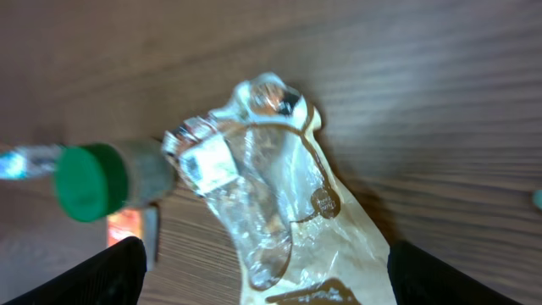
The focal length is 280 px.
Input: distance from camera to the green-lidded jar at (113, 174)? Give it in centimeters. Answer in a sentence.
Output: The distance from the camera to the green-lidded jar at (113, 174) is 22.0 centimeters.
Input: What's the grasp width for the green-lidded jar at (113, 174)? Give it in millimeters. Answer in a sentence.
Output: Measured across, the green-lidded jar at (113, 174) comes to 58 millimeters.
